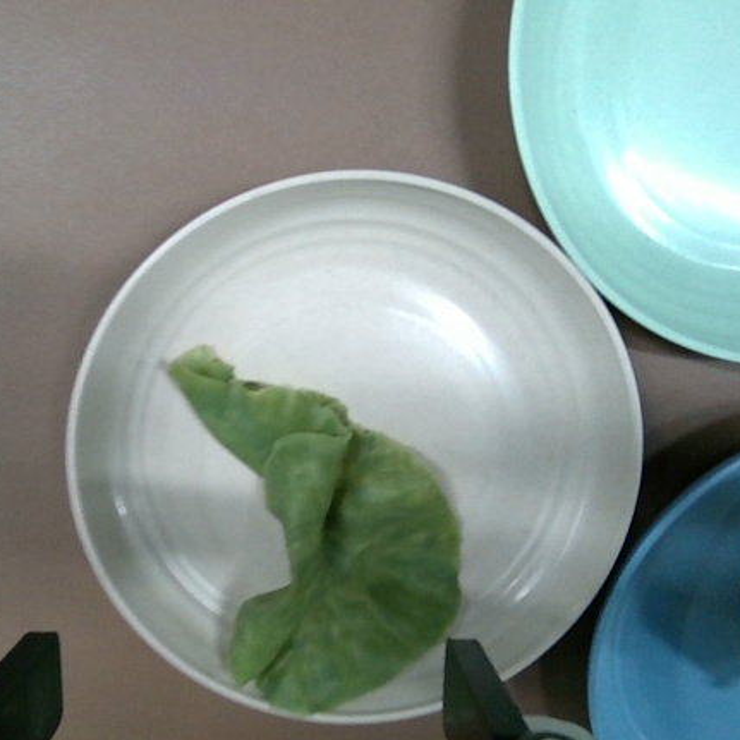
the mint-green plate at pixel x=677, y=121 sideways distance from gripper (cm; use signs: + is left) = -13.8
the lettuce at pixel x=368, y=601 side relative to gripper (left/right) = right
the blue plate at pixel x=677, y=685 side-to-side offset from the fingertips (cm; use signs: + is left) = -16.4
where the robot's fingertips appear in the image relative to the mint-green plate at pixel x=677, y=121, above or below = below
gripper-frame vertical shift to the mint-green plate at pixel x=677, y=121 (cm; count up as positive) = +15.6
